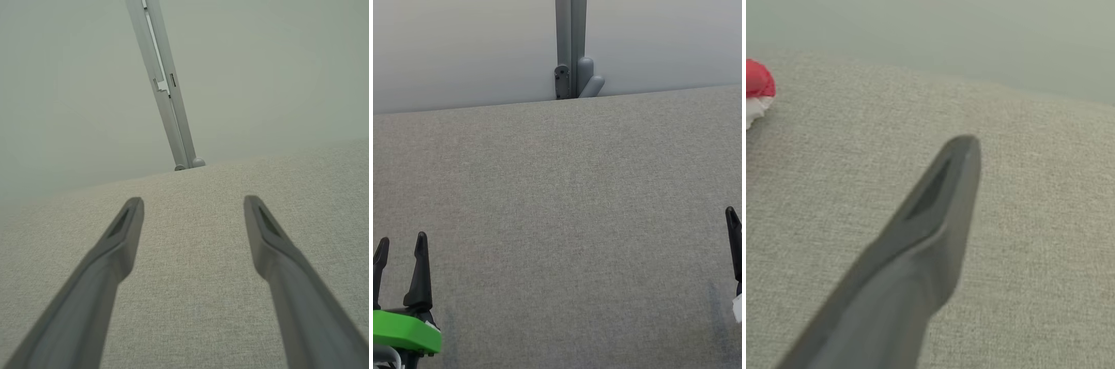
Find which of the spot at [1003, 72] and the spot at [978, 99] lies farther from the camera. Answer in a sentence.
The spot at [1003, 72] is the farther one.
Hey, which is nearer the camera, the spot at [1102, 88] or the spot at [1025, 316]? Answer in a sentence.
The spot at [1025, 316] is nearer.
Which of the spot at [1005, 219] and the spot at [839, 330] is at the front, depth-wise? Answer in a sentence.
Pretty sure it's the spot at [839, 330].
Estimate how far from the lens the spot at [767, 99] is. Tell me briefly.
Around 352 millimeters.
